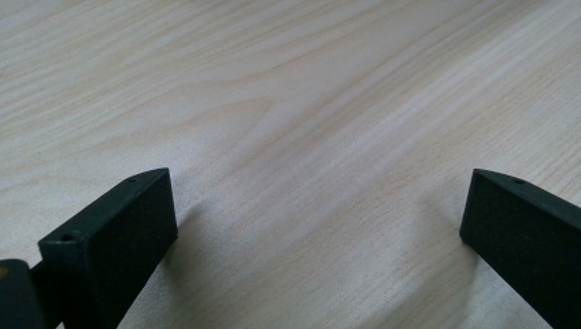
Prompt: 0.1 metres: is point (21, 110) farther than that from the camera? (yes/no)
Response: Yes

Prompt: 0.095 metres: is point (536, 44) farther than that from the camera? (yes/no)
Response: Yes

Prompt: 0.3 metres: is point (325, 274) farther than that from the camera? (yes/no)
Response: No

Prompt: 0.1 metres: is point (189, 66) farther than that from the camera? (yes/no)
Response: Yes

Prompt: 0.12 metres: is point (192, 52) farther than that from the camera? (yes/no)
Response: Yes

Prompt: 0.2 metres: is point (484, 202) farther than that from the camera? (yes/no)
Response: No

